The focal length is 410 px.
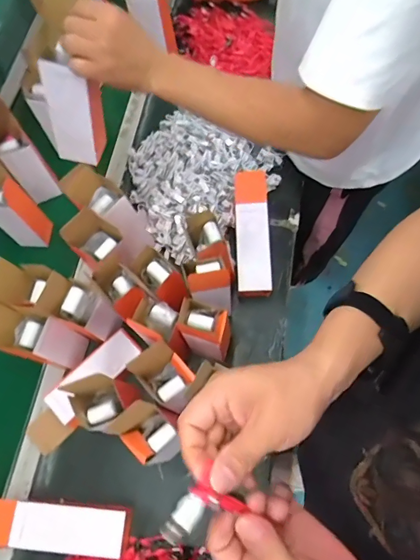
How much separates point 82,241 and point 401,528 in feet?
1.872

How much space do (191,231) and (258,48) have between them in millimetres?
589

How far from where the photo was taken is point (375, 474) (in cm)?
36.8

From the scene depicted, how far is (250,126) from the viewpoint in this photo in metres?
0.526

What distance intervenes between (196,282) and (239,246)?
0.193 metres

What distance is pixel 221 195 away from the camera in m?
0.859

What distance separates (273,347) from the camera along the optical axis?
0.789 meters

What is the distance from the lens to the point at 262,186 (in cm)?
83.9

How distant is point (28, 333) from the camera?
65.1 centimetres

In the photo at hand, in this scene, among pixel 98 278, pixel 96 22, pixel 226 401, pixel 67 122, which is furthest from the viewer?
pixel 98 278

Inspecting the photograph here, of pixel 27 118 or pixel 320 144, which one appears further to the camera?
pixel 27 118

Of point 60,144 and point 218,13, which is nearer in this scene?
point 60,144

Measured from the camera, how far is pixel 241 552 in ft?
1.069

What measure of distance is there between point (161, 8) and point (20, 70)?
0.976ft

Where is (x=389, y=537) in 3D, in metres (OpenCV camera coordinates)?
(0.148, 0.213, 0.349)

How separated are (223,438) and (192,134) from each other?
0.748 metres

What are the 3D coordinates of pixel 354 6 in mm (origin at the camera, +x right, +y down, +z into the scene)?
(142, -270, 393)

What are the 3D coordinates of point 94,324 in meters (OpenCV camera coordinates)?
(-0.204, 0.078, 0.726)

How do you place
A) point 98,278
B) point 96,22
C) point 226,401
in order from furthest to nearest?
point 98,278, point 96,22, point 226,401

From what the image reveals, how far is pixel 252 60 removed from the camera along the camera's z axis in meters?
1.004

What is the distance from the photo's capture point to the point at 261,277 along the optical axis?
2.564 feet

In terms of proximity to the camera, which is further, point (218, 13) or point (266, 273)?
point (218, 13)

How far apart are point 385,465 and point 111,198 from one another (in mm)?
577
